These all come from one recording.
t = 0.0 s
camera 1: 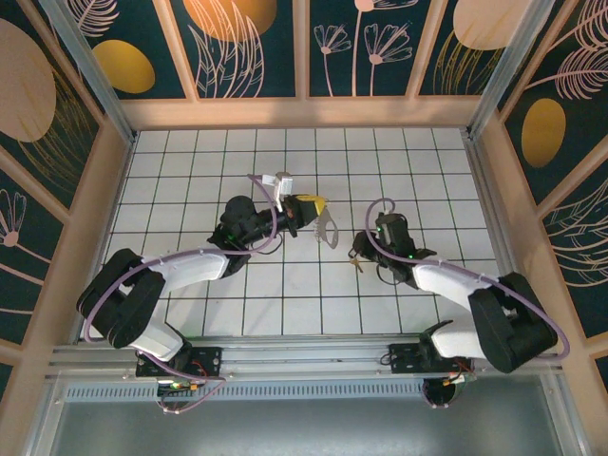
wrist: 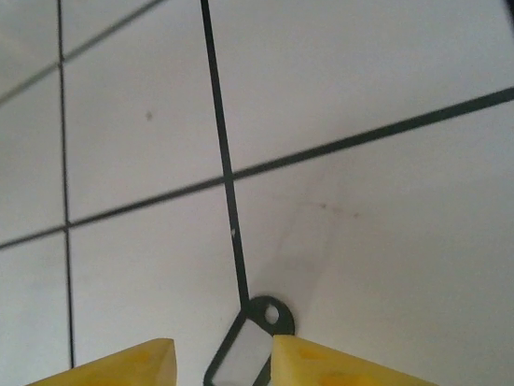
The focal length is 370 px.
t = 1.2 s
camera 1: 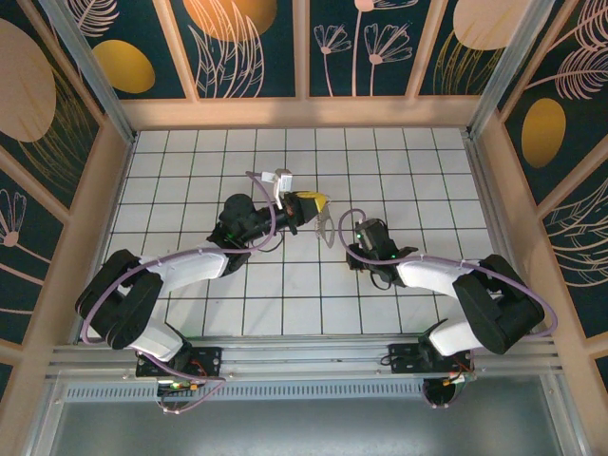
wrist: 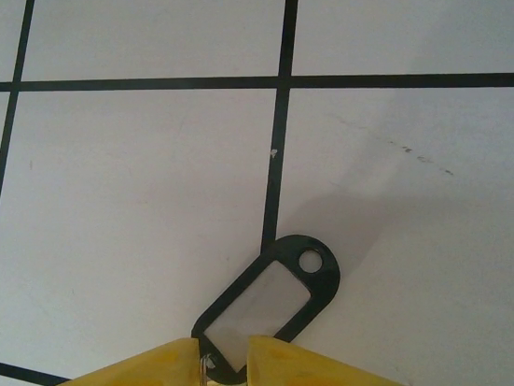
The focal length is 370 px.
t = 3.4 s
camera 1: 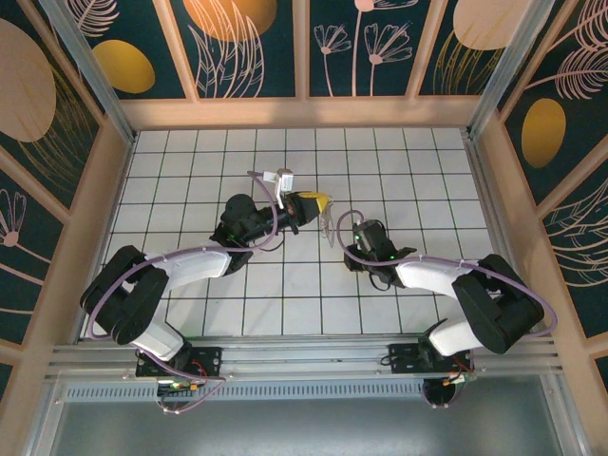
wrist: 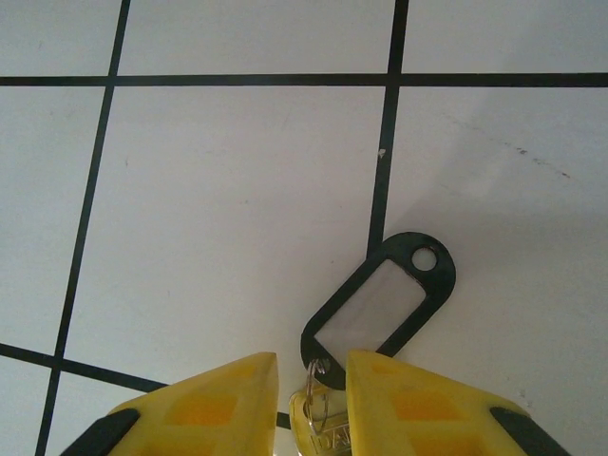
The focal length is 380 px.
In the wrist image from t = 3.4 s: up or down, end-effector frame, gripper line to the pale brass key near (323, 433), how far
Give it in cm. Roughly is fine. down by 2 centimeters
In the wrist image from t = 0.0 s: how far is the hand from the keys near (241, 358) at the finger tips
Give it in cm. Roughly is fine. approximately 4 centimeters
